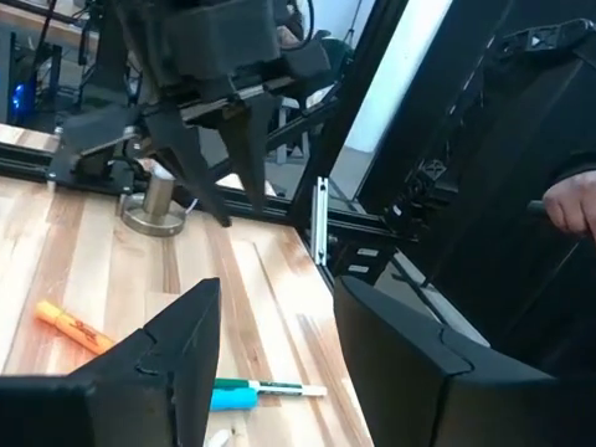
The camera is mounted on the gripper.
Input: Imagine showing someone this image flipped left-to-right; which object would they see farther right, the orange marker at (86, 335) or the yellow-green marker at (279, 389)?
Output: The orange marker
Input: If the image were flipped left-to-right, on which side of the orange marker at (86, 335) would the yellow-green marker at (279, 389) be, left or right?
Output: Left
